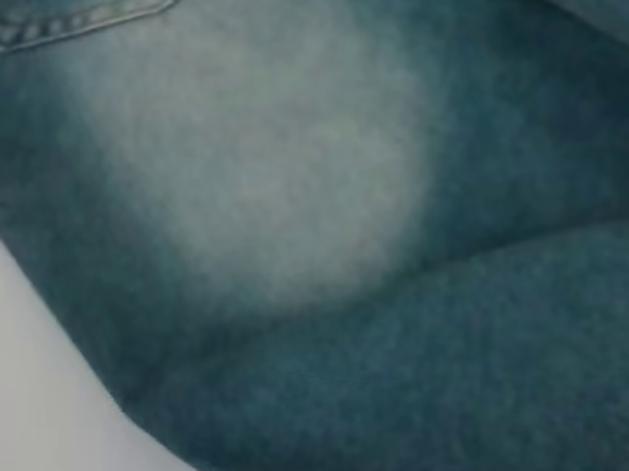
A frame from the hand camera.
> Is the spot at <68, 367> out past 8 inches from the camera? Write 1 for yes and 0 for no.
1
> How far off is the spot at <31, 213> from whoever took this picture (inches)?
Close to 13.3 inches.
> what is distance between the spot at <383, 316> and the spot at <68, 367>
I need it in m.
They're about 0.098 metres apart.
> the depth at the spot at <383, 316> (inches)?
Estimated at 10.7 inches.
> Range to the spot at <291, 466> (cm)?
Somewhere near 26.3 centimetres.
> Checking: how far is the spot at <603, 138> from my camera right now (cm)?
The camera is 27.6 centimetres from the spot at <603, 138>.
